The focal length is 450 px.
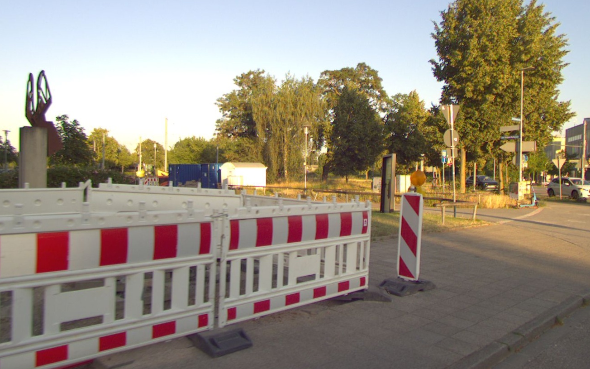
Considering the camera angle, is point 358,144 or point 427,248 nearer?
point 427,248

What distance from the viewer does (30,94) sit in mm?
15466

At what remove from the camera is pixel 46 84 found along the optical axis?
14247 millimetres

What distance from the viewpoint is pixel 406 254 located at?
26.0 ft

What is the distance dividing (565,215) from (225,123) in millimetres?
43312

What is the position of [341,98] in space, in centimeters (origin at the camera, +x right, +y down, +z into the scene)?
(463, -822, 4516)

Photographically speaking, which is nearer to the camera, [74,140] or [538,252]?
[538,252]

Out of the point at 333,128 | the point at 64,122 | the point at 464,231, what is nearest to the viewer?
the point at 464,231

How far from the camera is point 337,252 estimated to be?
25.8 ft

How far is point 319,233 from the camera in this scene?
4.60 m

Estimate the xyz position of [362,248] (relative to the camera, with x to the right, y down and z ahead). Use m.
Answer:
(1.24, 1.14, 8.41)

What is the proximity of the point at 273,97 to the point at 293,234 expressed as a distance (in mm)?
41690

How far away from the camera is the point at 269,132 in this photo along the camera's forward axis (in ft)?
160

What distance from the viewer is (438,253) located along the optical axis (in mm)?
8092

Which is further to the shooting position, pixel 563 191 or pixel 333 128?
pixel 333 128

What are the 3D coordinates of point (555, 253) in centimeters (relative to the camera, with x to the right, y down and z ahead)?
(485, 125, 868)

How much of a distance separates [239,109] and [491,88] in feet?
117

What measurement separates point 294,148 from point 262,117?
4.68m

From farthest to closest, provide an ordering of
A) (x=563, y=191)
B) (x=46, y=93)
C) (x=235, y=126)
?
(x=235, y=126) → (x=563, y=191) → (x=46, y=93)

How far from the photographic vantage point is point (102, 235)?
297cm

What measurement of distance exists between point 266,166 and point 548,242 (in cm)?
3938

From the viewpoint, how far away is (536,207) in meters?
20.9

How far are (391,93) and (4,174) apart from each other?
43.6 m
